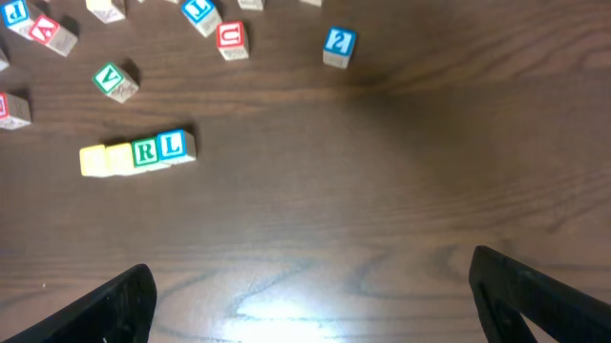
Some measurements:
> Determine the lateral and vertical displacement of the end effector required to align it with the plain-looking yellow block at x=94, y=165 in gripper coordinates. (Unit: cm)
left: 23.3 and down: 6.5
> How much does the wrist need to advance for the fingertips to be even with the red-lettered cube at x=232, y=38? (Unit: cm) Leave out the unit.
30.6
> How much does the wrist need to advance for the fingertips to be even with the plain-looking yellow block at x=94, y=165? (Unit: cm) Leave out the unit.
23.9
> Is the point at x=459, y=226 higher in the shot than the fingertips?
yes
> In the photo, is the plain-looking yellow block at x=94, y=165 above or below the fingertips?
above
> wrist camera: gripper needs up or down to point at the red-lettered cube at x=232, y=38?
up
